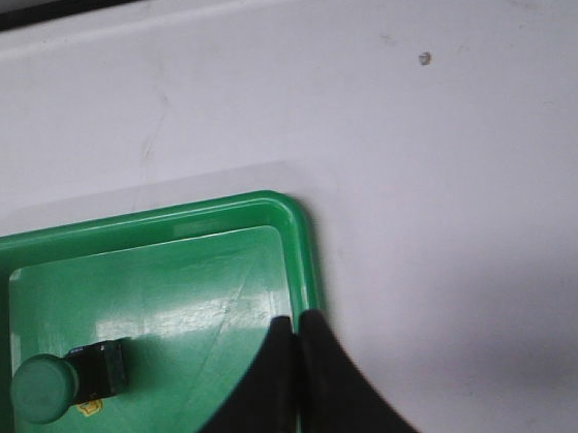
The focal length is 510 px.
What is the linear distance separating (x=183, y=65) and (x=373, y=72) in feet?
0.49

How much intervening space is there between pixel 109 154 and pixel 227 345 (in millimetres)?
175

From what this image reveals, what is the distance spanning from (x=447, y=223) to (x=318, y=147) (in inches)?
4.20

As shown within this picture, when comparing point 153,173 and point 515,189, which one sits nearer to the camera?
point 515,189

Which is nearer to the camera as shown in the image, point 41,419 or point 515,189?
point 41,419

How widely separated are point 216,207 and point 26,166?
171 mm

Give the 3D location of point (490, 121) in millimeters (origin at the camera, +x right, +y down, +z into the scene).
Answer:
(143, -68, 363)

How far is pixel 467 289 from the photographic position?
34.6 cm

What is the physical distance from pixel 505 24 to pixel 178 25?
0.25 m

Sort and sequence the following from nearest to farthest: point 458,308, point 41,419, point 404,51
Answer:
point 41,419
point 458,308
point 404,51

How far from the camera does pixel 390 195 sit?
364 millimetres

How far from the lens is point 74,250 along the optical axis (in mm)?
380

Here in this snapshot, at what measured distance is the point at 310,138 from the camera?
37.8 centimetres

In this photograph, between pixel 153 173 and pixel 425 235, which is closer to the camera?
pixel 425 235

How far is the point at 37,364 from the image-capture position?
0.975ft

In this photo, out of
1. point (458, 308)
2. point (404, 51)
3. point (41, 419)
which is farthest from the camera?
point (404, 51)

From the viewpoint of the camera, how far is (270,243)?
37.0cm

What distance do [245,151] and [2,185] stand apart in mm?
198

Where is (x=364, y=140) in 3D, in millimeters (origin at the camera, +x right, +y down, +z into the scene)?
(55, -56, 373)

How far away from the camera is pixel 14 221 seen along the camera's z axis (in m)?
0.40

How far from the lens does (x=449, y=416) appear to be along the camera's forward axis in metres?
0.33

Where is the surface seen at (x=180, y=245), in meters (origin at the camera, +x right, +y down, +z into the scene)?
(-0.081, 0.021, 0.379)

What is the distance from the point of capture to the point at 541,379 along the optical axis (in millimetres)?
330
